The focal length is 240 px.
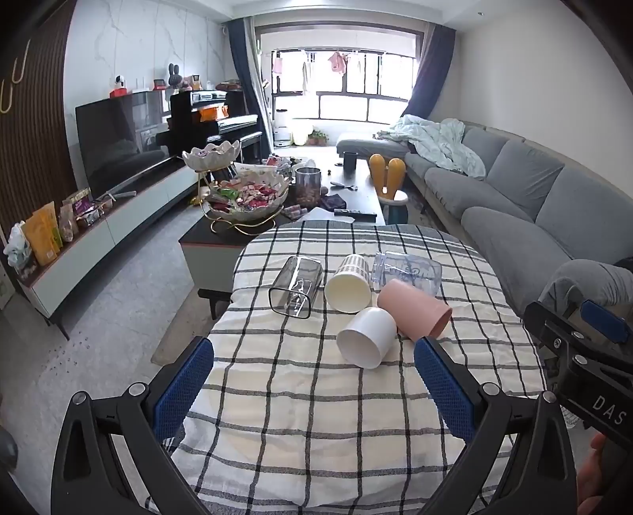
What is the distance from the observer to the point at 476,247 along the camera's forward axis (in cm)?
96.5

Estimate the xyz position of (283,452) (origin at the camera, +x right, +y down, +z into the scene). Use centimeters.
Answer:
(-3.5, 20.6, 21.7)

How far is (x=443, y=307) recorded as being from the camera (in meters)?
0.30

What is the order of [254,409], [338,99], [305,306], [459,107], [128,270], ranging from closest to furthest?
[254,409]
[305,306]
[128,270]
[459,107]
[338,99]

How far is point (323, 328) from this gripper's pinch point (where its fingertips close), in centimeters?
24.3

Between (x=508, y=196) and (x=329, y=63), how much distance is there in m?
3.35

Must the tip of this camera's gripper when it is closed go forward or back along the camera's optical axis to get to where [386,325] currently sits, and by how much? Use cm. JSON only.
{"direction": "forward", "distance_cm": 17.1}

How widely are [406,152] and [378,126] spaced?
246.6cm

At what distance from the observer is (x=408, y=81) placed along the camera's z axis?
10.810 ft

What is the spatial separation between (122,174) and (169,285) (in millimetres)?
1101

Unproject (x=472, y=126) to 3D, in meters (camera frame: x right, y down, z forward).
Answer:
(1.727, -1.555, 1.886)

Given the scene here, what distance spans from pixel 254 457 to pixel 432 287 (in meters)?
0.37

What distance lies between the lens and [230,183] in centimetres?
83.3

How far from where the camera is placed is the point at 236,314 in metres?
0.38

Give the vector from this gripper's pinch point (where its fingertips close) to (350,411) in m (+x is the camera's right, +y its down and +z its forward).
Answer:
(0.045, 0.139, 0.130)

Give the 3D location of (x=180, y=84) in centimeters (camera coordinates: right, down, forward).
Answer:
(-135.4, -187.1, 165.8)

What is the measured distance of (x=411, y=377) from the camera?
0.29 m

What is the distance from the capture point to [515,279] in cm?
65.1

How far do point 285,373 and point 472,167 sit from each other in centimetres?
215.0

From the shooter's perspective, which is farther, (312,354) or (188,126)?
(188,126)

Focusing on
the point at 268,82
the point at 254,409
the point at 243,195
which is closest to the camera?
the point at 254,409

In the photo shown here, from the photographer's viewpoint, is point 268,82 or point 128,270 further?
point 268,82

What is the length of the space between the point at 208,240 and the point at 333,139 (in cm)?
435.4

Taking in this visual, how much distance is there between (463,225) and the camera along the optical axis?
108.9cm

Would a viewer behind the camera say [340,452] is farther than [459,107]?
No

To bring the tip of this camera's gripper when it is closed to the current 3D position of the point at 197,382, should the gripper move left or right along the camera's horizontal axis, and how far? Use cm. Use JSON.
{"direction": "left", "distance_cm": 4.6}

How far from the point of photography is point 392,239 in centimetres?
56.8
